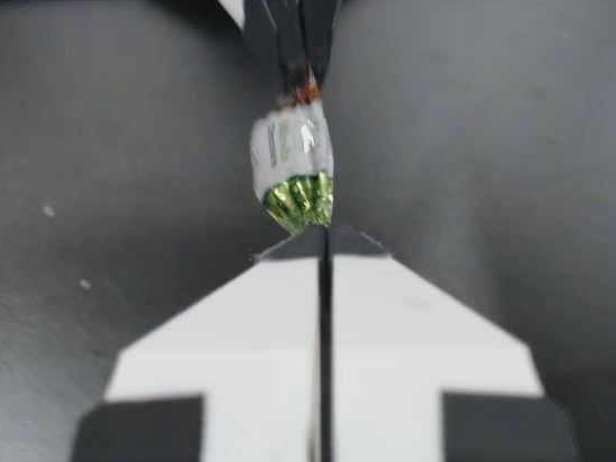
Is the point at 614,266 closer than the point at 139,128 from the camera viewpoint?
Yes

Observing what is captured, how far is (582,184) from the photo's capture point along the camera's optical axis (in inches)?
17.85

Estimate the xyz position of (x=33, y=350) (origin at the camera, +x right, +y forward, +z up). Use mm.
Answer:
(-152, 394, -66)

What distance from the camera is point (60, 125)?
49.7 centimetres

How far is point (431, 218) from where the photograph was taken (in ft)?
1.44

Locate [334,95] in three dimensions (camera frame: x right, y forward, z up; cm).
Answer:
(1.9, 50.8, 9.7)

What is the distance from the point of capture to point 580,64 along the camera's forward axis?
52.2 cm

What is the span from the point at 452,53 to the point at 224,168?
7.74 inches

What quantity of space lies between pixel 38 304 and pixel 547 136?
34.2 cm

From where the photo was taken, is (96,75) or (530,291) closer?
(530,291)

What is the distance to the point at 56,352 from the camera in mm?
393

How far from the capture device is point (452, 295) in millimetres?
406

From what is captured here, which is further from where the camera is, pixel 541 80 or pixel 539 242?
pixel 541 80

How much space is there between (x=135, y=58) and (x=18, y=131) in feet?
0.34

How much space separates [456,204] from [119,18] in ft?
1.01

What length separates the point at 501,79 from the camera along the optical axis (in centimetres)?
51.4

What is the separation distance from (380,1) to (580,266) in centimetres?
27.6

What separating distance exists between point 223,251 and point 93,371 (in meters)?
0.10

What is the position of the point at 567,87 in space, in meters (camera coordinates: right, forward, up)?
(0.186, 0.508, 0.103)

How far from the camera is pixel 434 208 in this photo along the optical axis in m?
0.45

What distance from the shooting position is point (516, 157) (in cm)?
46.9
